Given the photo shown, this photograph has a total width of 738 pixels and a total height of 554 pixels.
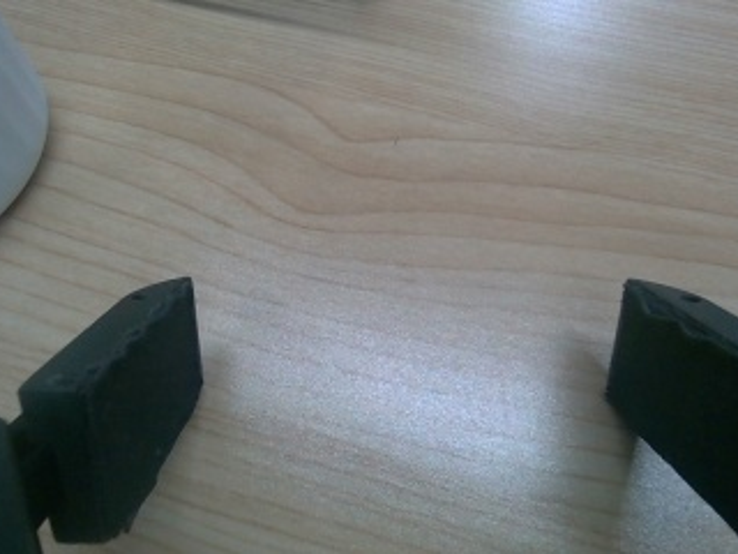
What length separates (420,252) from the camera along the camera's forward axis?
0.386 ft

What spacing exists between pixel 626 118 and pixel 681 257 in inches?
1.73

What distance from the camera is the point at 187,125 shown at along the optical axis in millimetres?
135

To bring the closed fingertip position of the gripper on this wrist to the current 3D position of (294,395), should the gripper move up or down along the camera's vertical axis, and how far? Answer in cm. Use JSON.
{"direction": "down", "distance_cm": 1.8}

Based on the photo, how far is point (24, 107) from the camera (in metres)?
0.12

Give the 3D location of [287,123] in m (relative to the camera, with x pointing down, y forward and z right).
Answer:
(-0.042, 0.136, -0.022)

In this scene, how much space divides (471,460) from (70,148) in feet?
0.41

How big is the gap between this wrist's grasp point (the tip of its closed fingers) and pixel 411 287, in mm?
5

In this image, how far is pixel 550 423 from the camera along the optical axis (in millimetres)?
100

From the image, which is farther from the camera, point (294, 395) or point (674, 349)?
point (294, 395)

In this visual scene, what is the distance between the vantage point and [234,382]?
10.2cm

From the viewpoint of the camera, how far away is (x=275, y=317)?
10.9 centimetres

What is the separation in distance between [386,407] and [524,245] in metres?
0.05

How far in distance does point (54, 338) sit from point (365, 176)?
0.08 metres

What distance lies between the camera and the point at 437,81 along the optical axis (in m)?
0.14

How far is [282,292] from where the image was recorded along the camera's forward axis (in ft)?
0.37

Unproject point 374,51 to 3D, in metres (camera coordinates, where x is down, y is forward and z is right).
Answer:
(-0.067, 0.150, 0.002)

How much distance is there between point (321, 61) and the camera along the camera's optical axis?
14.7 cm

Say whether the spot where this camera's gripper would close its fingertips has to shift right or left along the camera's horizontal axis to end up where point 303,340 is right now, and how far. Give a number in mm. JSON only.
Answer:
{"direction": "left", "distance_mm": 21}

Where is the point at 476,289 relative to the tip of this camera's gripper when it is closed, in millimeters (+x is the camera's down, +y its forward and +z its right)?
(-4, 1, 17)

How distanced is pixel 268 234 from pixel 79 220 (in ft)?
0.15

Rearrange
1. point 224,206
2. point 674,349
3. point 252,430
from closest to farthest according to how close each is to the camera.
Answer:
point 674,349 < point 252,430 < point 224,206

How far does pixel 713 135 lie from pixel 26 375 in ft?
0.58

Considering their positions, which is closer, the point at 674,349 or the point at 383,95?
the point at 674,349

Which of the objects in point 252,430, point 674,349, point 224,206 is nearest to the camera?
point 674,349

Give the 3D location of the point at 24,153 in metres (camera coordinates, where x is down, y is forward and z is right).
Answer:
(-0.029, 0.117, -0.082)
